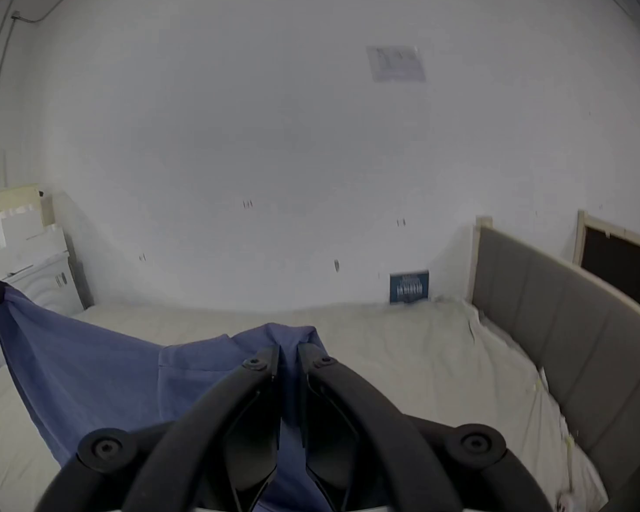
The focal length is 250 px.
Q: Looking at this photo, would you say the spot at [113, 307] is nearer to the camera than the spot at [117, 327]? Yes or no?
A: No.
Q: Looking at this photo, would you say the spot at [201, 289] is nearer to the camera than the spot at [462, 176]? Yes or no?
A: No.
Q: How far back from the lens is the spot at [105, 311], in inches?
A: 39.3
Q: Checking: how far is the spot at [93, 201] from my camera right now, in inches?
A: 38.7
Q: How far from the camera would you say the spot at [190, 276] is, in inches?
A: 42.6
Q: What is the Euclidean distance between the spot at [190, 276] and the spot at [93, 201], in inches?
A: 30.8
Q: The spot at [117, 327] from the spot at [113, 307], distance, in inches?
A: 11.8
